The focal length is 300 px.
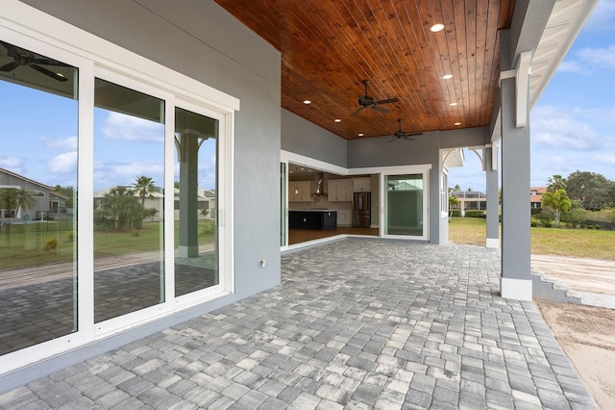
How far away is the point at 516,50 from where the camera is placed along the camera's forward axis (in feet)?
11.1

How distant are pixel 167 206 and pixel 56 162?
880 mm

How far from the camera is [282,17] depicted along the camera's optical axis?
349 cm

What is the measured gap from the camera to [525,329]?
275 cm

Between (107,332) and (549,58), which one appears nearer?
(107,332)

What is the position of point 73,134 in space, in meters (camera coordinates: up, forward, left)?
(0.51, 2.17, 1.70)

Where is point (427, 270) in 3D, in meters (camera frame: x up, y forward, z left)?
(-1.15, 5.24, -2.09)

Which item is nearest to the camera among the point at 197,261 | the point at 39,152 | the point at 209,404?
the point at 209,404

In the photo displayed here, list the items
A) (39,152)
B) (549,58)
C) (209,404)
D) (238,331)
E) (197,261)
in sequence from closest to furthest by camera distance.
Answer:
(209,404), (39,152), (238,331), (197,261), (549,58)

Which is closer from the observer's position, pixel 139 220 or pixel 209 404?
pixel 209 404

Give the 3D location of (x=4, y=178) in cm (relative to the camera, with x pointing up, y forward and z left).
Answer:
(18, 203, 205)

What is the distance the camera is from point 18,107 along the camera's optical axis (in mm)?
2037

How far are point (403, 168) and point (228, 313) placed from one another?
7.70m

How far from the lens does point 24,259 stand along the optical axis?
228 centimetres

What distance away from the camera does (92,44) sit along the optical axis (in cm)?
216

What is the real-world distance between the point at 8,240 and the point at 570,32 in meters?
5.56

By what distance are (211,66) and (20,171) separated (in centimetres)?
193

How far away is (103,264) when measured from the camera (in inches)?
97.3

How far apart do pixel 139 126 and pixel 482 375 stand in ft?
10.7

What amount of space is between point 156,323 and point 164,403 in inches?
43.3

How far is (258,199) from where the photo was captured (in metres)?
3.88

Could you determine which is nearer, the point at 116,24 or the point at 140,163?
the point at 116,24

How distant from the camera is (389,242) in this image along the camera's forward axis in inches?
365
